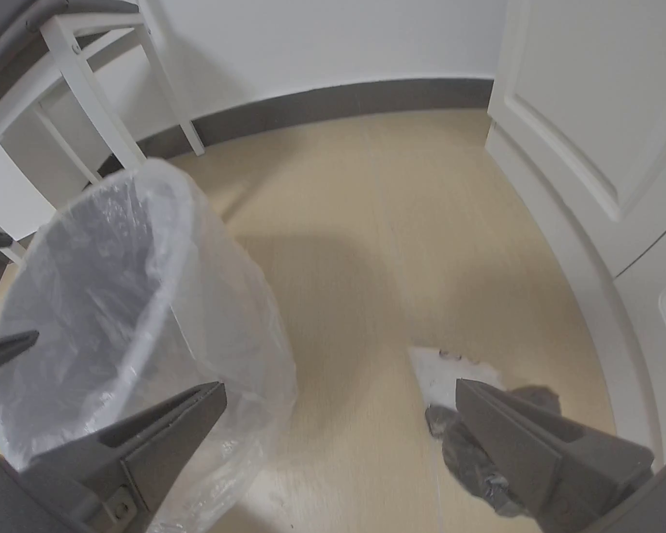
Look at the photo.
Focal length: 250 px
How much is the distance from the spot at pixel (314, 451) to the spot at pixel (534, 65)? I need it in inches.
Roughly 24.1 inches in a straight line.
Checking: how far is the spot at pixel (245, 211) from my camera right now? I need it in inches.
Roughly 18.6 inches from the viewpoint.
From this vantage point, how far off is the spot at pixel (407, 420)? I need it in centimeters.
About 25.1 centimeters.
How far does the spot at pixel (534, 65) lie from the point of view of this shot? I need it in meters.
The depth is 0.247 meters.
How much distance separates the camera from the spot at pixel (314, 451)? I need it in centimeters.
It's about 24.8 centimeters away.
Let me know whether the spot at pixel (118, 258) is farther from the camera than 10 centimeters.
yes
